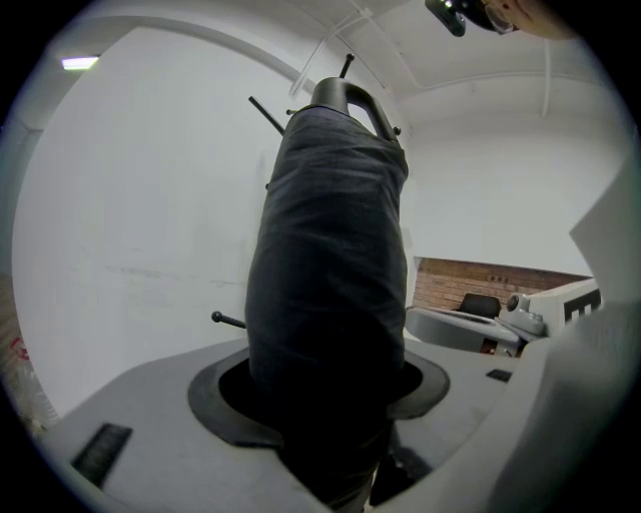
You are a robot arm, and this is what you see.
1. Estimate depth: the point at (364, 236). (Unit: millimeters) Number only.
60
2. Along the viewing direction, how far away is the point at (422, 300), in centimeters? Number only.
136.3
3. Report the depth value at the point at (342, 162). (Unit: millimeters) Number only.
61
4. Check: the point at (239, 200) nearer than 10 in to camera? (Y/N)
N
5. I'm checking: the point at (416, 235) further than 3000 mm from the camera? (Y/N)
N
